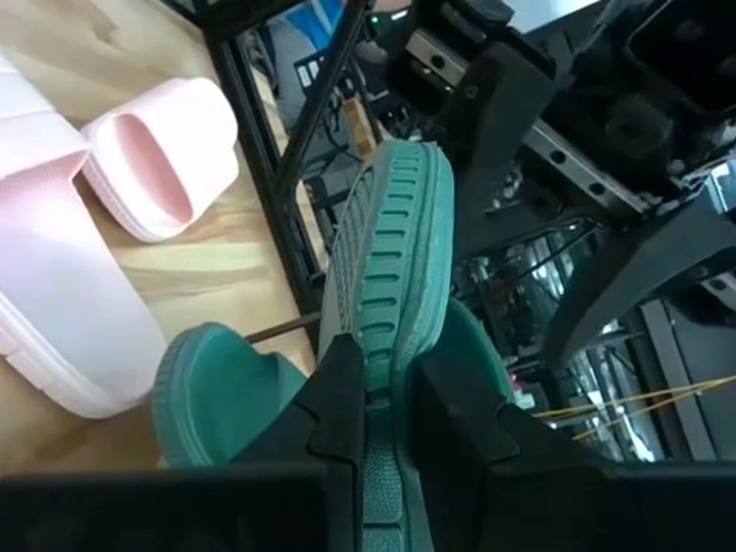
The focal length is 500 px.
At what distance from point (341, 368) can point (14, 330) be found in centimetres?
20.9

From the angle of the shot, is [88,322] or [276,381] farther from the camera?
[276,381]

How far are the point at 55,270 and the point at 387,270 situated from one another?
22.3 centimetres

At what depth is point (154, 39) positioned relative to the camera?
481mm

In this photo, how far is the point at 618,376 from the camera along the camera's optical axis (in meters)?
3.81

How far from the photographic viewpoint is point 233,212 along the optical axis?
1.713 ft

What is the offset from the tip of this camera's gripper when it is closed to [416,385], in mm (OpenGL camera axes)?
(2, -1, 23)

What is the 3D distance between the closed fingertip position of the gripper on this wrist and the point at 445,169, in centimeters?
4.7

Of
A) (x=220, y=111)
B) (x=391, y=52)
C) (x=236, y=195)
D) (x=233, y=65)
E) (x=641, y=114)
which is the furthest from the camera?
(x=233, y=65)

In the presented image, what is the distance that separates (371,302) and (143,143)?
0.31 meters

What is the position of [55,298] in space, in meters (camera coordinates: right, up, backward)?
(-0.159, -0.011, -0.246)

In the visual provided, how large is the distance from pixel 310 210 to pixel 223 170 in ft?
1.16

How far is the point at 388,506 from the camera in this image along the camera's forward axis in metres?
0.09

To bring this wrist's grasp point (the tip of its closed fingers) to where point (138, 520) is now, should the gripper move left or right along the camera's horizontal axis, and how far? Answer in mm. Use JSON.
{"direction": "left", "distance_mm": 23}

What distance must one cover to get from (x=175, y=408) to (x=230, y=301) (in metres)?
0.23

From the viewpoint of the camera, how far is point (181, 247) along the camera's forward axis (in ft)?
1.35

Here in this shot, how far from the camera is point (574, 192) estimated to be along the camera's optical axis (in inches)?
8.15

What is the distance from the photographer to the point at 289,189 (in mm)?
602

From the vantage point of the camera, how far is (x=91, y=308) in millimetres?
264

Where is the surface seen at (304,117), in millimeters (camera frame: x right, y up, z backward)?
(-76, 189, -590)

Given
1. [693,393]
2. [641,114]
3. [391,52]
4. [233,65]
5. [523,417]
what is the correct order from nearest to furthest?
[523,417], [641,114], [391,52], [233,65], [693,393]

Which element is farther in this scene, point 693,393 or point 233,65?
point 693,393

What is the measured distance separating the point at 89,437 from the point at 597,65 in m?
0.30

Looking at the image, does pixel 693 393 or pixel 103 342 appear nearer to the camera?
pixel 103 342

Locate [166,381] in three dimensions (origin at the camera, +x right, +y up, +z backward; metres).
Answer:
(-0.098, -0.051, -0.239)

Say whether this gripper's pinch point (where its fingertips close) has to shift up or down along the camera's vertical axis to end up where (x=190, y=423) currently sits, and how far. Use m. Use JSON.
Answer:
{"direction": "down", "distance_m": 0.054}

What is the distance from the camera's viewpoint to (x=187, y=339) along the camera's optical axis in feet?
0.86
